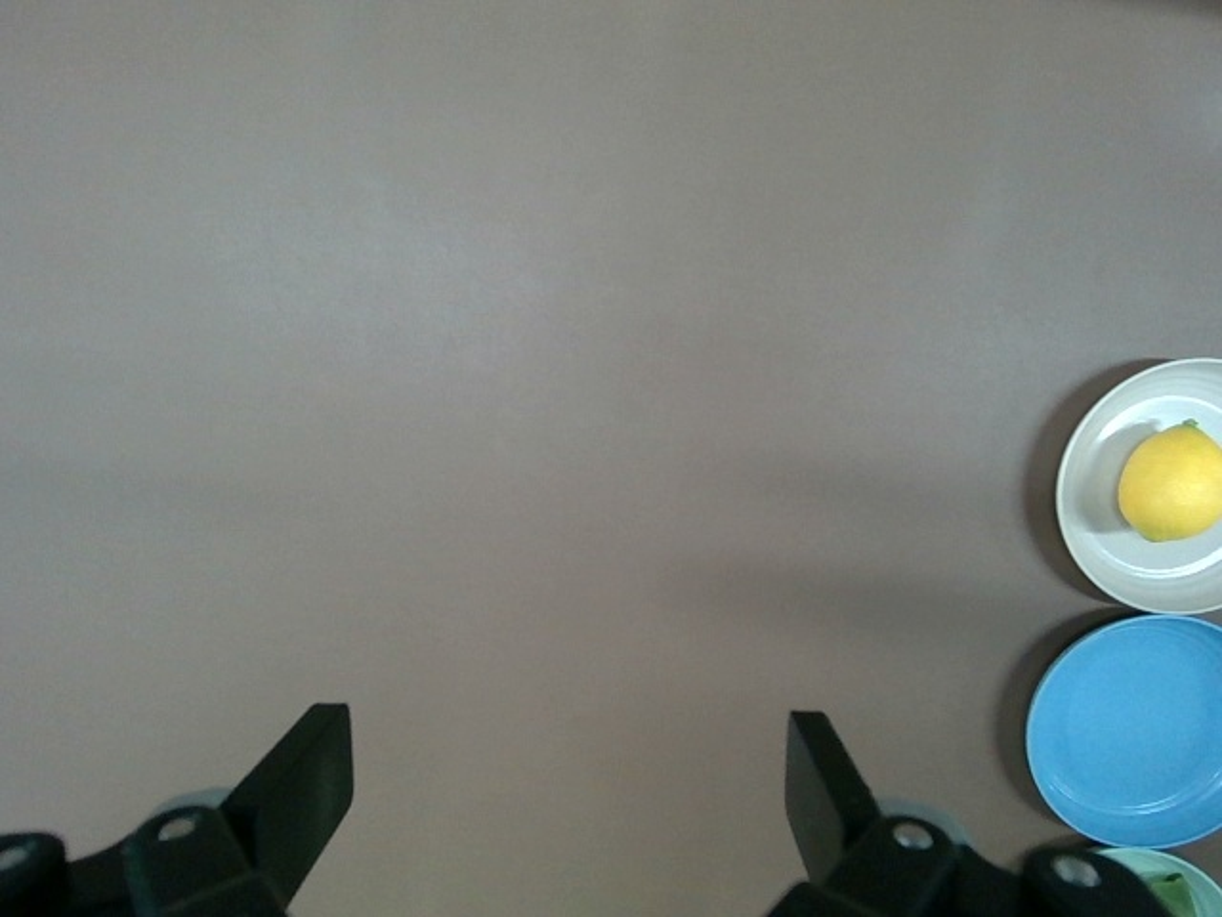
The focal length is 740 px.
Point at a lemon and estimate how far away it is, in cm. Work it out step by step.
Pixel: (1171, 480)
Edges: (1169, 428), (1169, 539)
Span in pixels = 539 - 428 = 111 px
Actual span ≈ 8.0 cm
Distance = focal length * actual span / span in pixels = 740 * 8.0 / 111 = 53.3 cm
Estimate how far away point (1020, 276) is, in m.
0.563
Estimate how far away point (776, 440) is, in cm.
58.5
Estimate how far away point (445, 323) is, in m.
0.579
